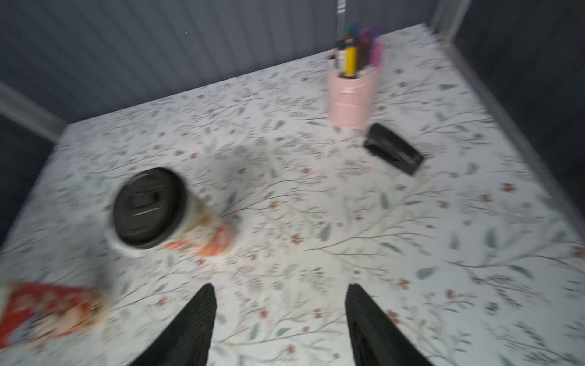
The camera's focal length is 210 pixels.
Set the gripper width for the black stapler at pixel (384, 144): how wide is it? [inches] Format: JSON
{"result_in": 1.8}
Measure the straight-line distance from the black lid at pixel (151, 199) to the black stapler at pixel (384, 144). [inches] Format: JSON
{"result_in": 13.8}
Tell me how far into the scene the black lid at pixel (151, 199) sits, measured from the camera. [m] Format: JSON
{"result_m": 0.218}
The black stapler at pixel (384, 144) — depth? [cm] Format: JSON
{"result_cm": 35.1}
